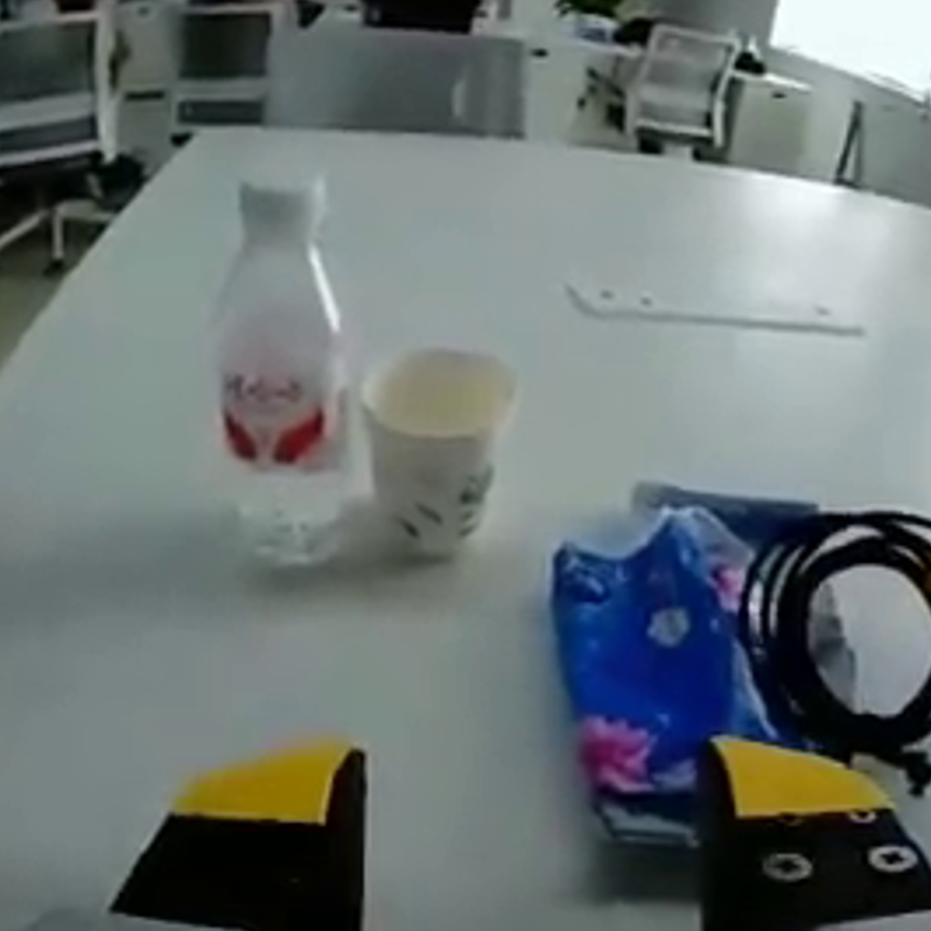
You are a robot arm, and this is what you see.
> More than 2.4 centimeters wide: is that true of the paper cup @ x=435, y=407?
Yes
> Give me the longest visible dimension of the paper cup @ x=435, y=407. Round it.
My estimate is 9 centimeters.
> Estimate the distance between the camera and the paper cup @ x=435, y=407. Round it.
It's about 33 centimeters away.
